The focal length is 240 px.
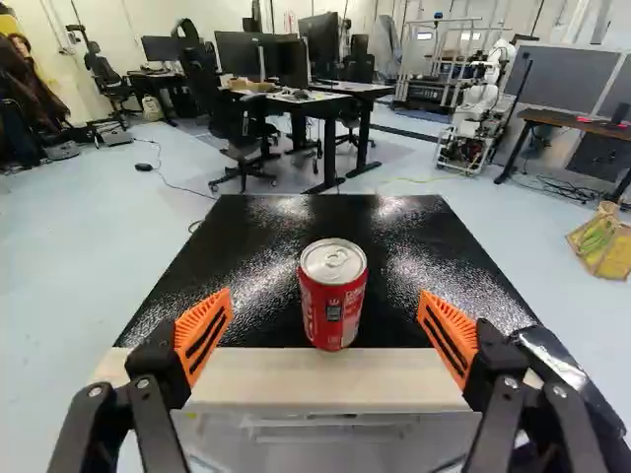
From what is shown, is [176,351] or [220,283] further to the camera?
[220,283]

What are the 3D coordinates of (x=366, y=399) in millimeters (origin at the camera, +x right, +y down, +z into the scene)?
(35, 132, 204)

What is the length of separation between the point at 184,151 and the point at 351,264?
379.3 cm

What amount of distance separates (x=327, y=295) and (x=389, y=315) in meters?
0.12

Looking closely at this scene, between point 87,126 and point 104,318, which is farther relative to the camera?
point 87,126

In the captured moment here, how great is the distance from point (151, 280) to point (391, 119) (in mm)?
4831

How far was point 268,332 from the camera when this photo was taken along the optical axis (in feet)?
0.83

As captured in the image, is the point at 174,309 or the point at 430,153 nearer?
the point at 174,309

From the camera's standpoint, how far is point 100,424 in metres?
0.09

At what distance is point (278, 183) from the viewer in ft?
7.98

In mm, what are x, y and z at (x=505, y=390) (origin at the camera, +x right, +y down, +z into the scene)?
(78, 62, 101)

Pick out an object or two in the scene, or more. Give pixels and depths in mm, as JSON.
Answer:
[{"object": "red can", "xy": [334, 306], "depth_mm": 189}]

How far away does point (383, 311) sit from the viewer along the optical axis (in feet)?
0.90

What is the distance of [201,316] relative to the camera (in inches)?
5.64

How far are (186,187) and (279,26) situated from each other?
5.01m

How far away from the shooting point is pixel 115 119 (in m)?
3.56

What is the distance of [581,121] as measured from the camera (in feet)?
6.49

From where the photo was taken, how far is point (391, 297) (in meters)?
0.29
